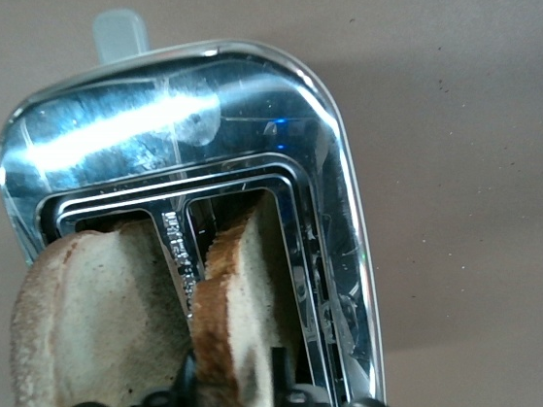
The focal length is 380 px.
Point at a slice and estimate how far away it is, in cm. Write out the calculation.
Pixel: (99, 332)
Endpoints: (12, 340), (177, 306)
Size in pixels = sqrt((177 - 12)^2 + (340 - 306)^2) = 168 px
Actual size ≈ 6.8 cm
Distance from the camera = focal length * actual size / size in pixels = 380 * 6.8 / 168 = 15.4 cm
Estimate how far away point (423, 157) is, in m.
0.31
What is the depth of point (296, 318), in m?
0.18
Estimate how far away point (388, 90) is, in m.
0.30
